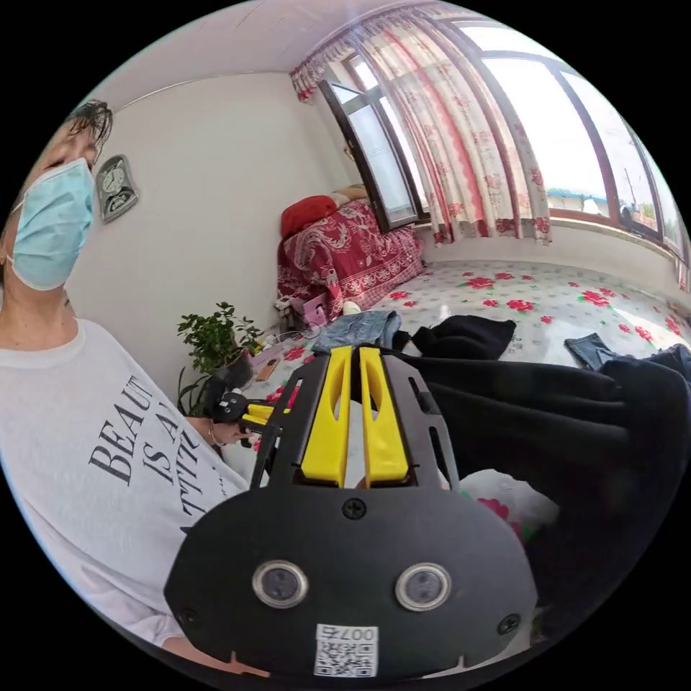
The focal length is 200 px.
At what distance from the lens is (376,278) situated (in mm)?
1621

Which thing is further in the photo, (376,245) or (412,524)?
(376,245)

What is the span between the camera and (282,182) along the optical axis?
154.3 centimetres

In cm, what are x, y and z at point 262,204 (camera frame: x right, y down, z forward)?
(-75.1, -139.3, 151.1)

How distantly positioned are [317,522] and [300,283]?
5.921ft

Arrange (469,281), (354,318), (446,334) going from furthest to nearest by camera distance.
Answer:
(469,281), (354,318), (446,334)

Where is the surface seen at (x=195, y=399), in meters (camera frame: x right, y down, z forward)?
(-1.185, 0.368, 1.358)

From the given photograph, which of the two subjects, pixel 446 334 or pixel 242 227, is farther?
pixel 242 227

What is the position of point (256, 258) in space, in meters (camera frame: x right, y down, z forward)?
(-0.775, -0.857, 1.621)

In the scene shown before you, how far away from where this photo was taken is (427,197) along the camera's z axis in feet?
4.905

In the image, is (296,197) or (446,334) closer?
(446,334)

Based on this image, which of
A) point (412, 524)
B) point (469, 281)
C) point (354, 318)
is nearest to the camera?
point (412, 524)

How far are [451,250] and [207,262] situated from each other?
2284mm

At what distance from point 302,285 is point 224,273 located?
0.695 meters

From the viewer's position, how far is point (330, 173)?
1.793 metres

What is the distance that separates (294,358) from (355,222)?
3.877ft

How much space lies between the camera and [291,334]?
159.5cm

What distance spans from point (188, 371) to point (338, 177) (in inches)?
101.34

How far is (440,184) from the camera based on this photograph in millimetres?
1353

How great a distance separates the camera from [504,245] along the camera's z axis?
4.420 feet

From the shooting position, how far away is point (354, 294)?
1.505 m

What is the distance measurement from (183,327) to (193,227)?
0.941 metres

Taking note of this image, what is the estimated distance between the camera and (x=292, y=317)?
1.643 metres
